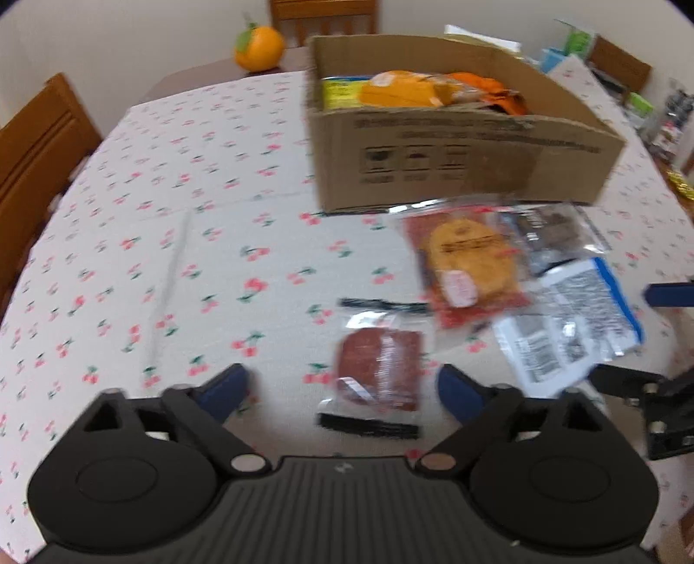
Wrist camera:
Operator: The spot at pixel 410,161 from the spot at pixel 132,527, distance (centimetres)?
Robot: Best guess: 20.3 cm.
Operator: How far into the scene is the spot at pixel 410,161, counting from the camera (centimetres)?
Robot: I'd say 18.1 cm.
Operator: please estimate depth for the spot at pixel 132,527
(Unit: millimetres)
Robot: That's 35 mm.
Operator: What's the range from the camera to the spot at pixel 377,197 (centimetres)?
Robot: 20.4 cm from the camera.
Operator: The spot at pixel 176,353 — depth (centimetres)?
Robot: That's 16.4 cm.
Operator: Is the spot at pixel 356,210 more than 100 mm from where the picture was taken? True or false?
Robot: true
